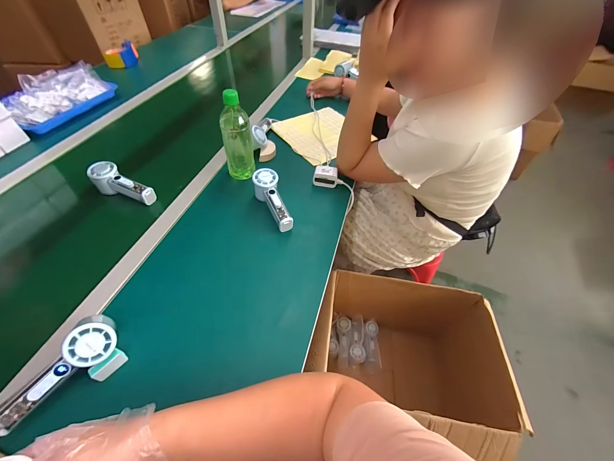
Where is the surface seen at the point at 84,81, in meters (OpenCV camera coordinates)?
(-0.726, -0.487, 0.863)

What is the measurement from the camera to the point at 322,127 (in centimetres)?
83.5

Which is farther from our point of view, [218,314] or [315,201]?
[315,201]

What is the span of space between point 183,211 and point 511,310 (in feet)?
4.776

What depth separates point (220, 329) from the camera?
476 mm

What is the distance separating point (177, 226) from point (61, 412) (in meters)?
0.330

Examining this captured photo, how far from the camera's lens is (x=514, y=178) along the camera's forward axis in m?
1.691

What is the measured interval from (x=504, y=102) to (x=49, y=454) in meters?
0.869

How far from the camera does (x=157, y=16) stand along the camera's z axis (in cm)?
162.7

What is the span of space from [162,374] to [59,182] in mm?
759

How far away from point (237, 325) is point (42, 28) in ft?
6.738

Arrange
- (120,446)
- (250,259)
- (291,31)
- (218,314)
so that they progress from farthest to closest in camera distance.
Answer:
(291,31), (250,259), (218,314), (120,446)

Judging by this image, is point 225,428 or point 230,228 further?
point 230,228

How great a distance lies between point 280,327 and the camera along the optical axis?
0.479 metres

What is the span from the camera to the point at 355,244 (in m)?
0.846

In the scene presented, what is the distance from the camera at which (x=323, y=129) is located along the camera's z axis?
827mm

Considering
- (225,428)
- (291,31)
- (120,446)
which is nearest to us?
(120,446)

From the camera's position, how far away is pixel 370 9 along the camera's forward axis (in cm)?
43.6

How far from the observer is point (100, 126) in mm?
855

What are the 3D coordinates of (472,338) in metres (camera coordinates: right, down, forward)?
(0.544, 0.356, 0.867)

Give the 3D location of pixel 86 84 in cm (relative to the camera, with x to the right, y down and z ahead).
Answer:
(-72.0, -47.6, 86.1)

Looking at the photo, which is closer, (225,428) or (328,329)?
(225,428)

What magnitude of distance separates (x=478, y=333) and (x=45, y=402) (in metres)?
1.026
